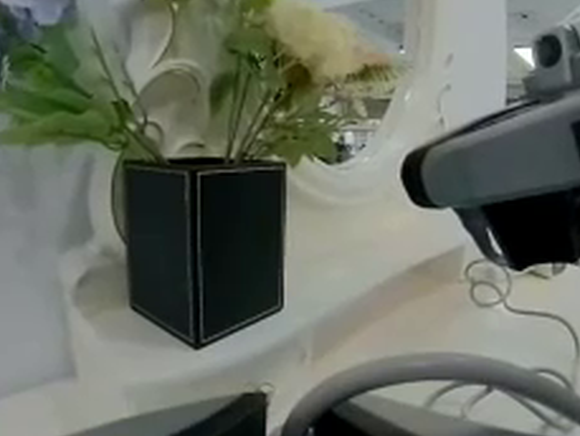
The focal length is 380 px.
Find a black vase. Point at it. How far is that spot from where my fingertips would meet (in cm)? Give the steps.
Where the fingertips would meet: pixel (321, 386), depth ≈ 11.0 cm
Black vase: pixel (203, 221), depth ≈ 22.9 cm
Ahead = object depth − fingertip depth = 22.9 − 11.0 = 11.9 cm
Right of the fingertips ≈ -6.4 cm
Down from the fingertips ≈ -4.7 cm
Total distance = √(ahead² + right² + down²) = √(11.9² + (-6.4)² + (-4.7)²) = 14.3 cm
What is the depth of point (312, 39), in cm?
29.2
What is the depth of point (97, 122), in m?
0.215
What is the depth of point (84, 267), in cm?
29.8
